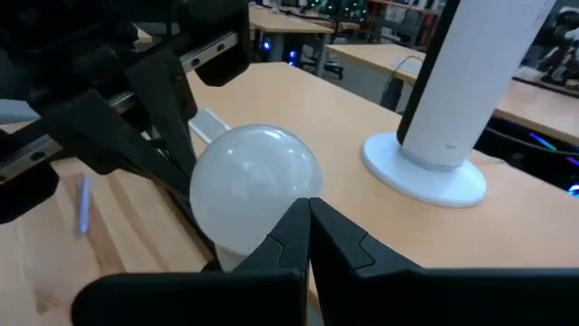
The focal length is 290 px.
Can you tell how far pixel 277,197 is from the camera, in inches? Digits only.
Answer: 5.0
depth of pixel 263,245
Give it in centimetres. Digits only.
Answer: 7.0
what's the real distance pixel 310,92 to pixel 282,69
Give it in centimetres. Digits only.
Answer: 27.4
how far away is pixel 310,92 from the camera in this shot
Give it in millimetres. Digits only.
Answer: 1078
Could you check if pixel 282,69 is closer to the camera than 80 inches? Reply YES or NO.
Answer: YES
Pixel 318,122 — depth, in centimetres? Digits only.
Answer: 85.9
